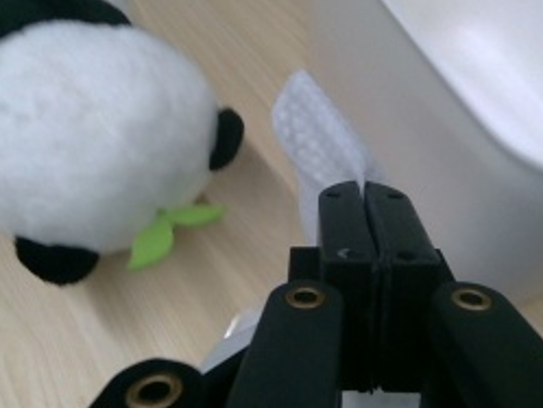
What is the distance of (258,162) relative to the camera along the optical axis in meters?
0.336

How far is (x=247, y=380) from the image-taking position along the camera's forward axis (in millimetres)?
56

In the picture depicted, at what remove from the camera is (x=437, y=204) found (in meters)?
0.219

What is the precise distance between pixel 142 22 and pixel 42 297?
0.853ft

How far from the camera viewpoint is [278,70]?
387 millimetres

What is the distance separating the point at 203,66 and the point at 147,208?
19.9 cm

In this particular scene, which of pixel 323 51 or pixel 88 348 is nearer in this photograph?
pixel 88 348

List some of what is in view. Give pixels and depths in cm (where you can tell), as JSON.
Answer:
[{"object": "wipe", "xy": [319, 136]}, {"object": "panda", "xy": [70, 132], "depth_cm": 21.0}]

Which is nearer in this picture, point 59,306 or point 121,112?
point 121,112

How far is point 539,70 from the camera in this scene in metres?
0.354

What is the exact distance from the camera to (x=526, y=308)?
0.266 metres

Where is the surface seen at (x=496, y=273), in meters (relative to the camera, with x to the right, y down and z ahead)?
(0.105, 0.033, 0.214)

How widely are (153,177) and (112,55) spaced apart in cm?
6.0

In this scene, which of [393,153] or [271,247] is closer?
[393,153]

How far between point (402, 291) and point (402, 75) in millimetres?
159

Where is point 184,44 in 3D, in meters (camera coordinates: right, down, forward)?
(-0.074, -0.137, 0.411)

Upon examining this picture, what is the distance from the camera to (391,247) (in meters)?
0.078

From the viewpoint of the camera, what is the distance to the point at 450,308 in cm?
6.6
